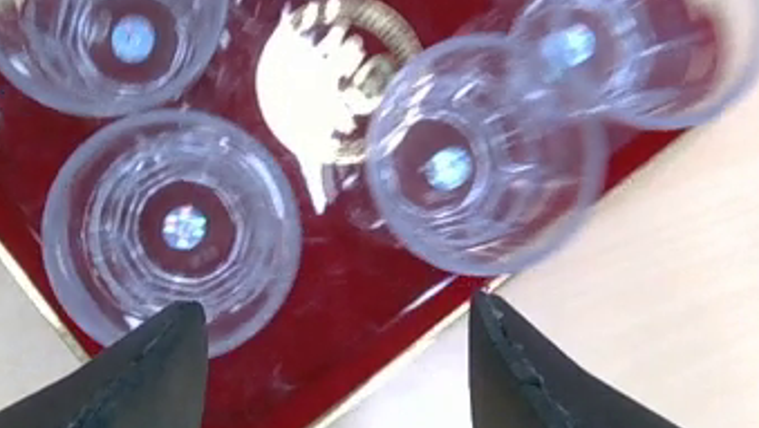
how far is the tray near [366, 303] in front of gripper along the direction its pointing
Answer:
0.086 m
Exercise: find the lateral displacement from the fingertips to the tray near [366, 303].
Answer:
0.005 m to the right
